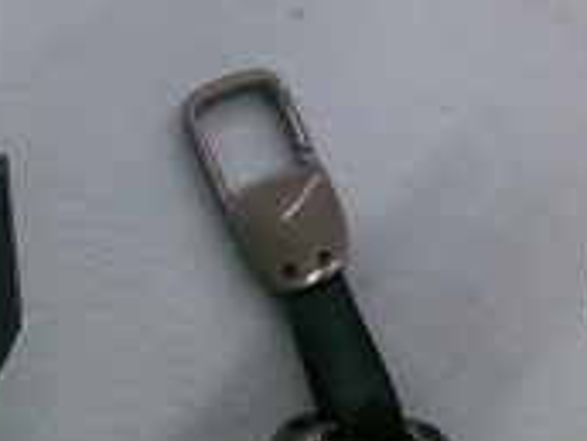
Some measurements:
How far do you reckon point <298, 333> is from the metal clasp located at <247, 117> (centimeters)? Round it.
4
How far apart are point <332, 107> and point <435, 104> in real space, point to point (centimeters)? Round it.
2
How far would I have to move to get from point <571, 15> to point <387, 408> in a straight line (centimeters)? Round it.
9
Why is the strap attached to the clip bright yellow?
The strap isn't bright yellow; it is a dark, nearly black color.
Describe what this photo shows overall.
A keychain with a shiny clip and a strap lies on a plain, pale surface. Part of a metal ring shows at the bottom edge, and a dark object is partly visible at the left edge. The picture is a bit dim and blurry.
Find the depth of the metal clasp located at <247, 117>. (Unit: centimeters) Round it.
14
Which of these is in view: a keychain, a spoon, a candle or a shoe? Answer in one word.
Keychain
